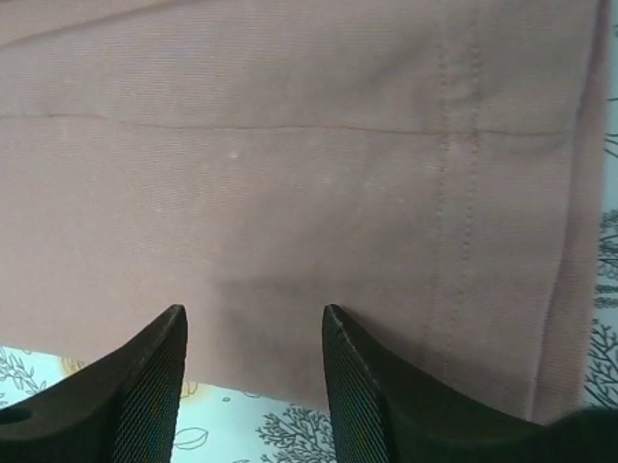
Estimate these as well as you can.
Query: Give me the depth of the hem near <230, 148>. Measure in metres.
Result: Approximately 0.15 m.
Query: Tell me the distance from the camera to the spot at <585, 234>. Measure in metres.
Result: Approximately 0.12 m.
Query: What's the camera depth reading for the spot at <219, 111>? Measure in metres.
Result: Approximately 0.15 m.
Query: Find which of the spot at <43, 71> and the spot at <374, 411> lies farther from the camera.
Result: The spot at <43, 71>.
Query: So which is further, the spot at <598, 210> or the spot at <267, 203>?
Result: The spot at <267, 203>.
Query: How far away does the spot at <600, 158> sit from the point where this was shot? Measure in metres.
Result: Approximately 0.12 m.
